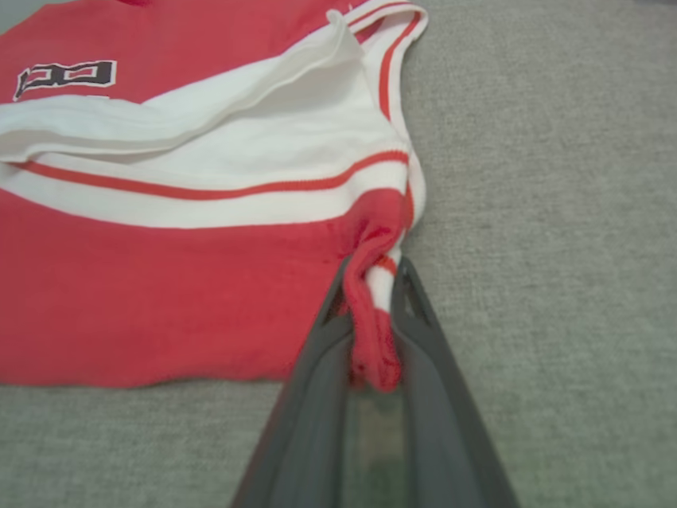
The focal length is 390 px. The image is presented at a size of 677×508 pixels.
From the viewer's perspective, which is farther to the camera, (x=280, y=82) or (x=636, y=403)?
(x=280, y=82)

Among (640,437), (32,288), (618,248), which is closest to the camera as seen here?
(640,437)

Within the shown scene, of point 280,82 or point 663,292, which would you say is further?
point 280,82

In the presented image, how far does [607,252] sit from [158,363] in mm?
119

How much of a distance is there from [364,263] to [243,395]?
4.2 cm

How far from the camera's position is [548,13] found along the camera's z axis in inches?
6.28

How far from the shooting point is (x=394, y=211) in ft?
0.32

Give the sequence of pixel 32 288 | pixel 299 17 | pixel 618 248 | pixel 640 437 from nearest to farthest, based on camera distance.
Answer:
pixel 640 437 → pixel 618 248 → pixel 32 288 → pixel 299 17

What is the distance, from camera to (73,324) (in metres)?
0.11

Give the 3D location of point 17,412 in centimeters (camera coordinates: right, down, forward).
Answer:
(-8.2, 4.0, 10.6)

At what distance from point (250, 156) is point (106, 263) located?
50mm

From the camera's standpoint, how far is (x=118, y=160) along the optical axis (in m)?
0.13

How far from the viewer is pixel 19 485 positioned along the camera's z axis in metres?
0.10

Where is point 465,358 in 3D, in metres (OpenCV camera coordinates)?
(0.030, 0.024, 0.090)

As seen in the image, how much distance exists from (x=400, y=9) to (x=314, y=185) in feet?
0.34

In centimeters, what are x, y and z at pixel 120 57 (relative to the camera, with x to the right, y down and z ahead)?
(-10.7, -9.6, 19.7)

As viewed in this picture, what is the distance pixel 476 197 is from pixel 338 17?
0.08m

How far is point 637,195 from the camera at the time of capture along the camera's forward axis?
103 millimetres

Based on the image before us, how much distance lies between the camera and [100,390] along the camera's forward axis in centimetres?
10.4

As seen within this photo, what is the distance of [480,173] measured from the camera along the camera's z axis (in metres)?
0.12

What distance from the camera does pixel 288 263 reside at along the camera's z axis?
0.349 feet

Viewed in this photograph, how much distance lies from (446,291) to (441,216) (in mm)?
24
